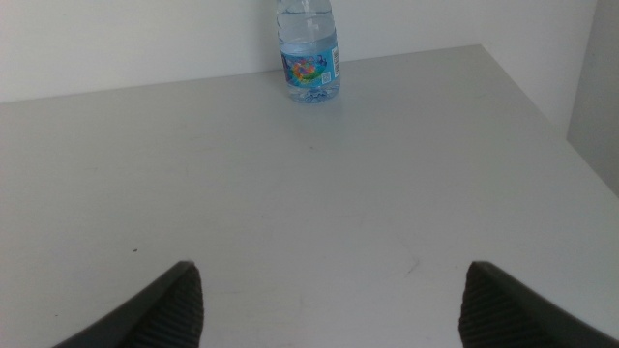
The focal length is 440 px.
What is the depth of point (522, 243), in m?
0.306
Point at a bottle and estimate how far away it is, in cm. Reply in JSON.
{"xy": [306, 24], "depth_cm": 47.0}
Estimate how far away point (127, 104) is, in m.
0.579
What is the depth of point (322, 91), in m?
0.509
